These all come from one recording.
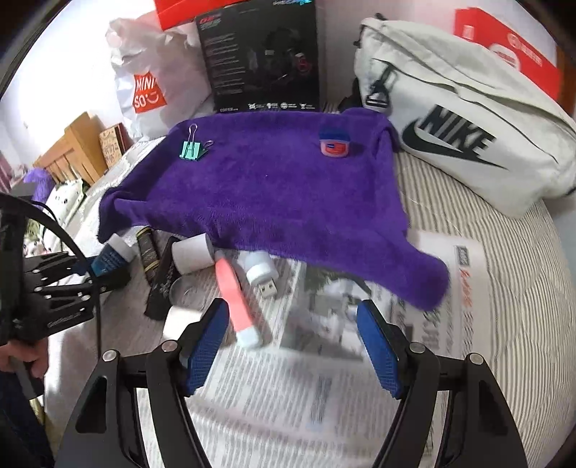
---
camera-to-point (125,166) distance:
33.7 cm
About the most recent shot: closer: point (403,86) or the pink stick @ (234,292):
the pink stick @ (234,292)
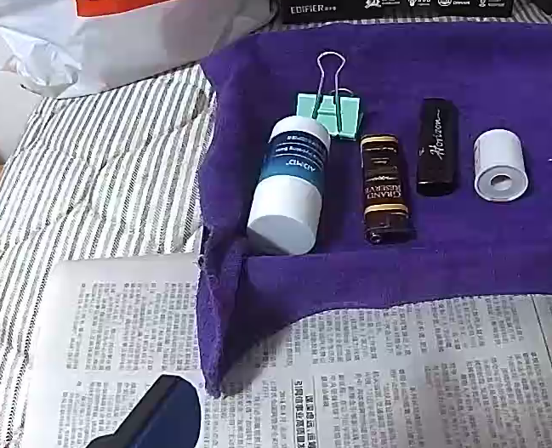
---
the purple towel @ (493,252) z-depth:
21.8 cm
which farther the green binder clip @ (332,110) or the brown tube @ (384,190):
the green binder clip
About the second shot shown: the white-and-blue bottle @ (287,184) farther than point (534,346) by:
4.2 cm
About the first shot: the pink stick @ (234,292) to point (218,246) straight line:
5.6 cm
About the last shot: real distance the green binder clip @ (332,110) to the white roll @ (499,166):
11.5 cm
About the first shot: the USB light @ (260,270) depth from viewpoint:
15.8 cm
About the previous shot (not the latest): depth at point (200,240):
17.0 cm
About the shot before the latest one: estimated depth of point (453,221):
19.5 cm
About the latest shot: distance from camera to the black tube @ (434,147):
29.6 cm
